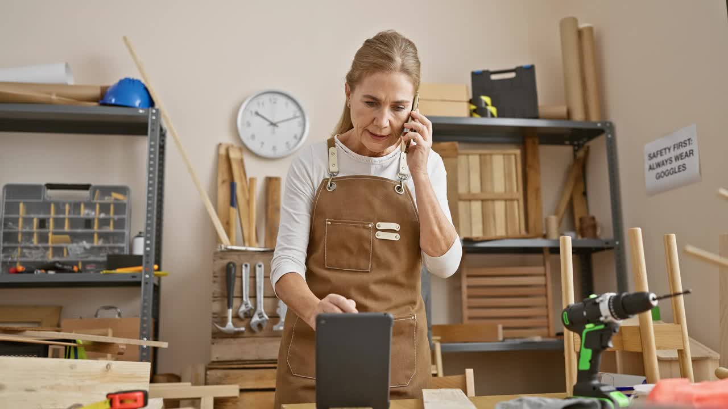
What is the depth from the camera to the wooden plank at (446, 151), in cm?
324.6
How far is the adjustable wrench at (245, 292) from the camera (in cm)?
290.6
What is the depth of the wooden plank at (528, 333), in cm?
336.9
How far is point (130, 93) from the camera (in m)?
3.107
